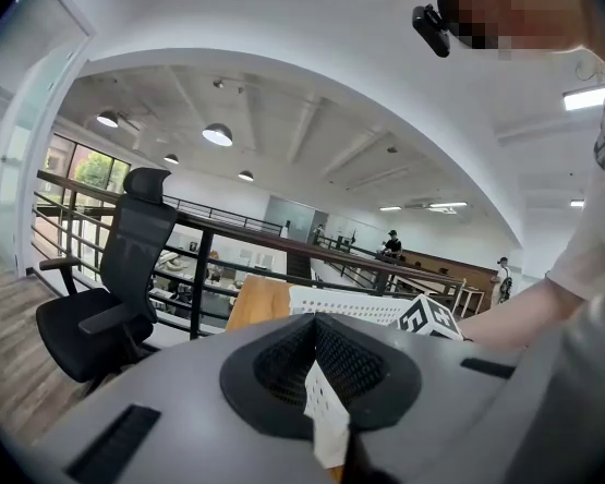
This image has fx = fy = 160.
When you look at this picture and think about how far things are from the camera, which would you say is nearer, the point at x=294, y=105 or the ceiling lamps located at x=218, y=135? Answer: the ceiling lamps located at x=218, y=135
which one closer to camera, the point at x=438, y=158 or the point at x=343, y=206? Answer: the point at x=438, y=158
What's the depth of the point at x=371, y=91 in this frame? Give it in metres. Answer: about 0.91 m
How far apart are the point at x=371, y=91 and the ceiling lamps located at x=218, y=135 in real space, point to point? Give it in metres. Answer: about 2.33 m
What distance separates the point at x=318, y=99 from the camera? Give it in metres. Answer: about 2.64 m
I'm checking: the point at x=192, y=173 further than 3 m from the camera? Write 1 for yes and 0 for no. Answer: 1
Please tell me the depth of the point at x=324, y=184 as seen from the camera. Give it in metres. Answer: about 6.46 m
